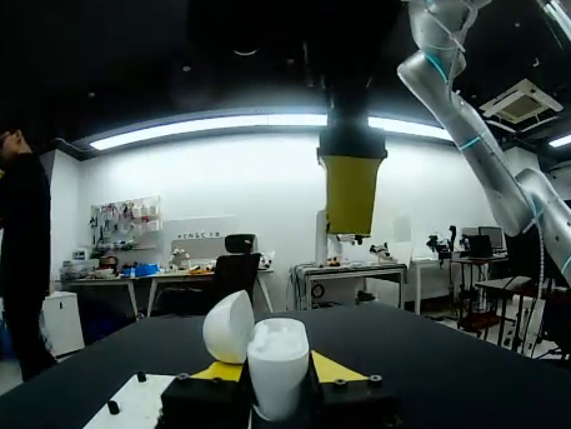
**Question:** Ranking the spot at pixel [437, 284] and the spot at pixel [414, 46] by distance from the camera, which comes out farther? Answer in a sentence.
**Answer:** In terms of distance to the camera, between the spot at pixel [437, 284] and the spot at pixel [414, 46] the larger belongs to the spot at pixel [437, 284].

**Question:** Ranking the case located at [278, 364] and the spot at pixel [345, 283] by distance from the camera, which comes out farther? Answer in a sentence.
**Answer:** In terms of distance to the camera, between the case located at [278, 364] and the spot at pixel [345, 283] the larger belongs to the spot at pixel [345, 283].

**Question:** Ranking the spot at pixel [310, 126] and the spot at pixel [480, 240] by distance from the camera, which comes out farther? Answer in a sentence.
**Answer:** In terms of distance to the camera, between the spot at pixel [310, 126] and the spot at pixel [480, 240] the larger belongs to the spot at pixel [310, 126].

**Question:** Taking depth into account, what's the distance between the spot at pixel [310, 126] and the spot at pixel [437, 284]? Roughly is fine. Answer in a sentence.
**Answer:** The 3D distance between the spot at pixel [310, 126] and the spot at pixel [437, 284] comes to 2.8 meters.

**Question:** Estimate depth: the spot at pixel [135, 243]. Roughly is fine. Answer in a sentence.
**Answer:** Along the camera's viewing axis, the spot at pixel [135, 243] is 3.0 meters out.

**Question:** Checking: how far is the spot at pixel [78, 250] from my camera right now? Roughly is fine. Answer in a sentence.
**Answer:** The distance between the lens and the spot at pixel [78, 250] is 2.8 meters.

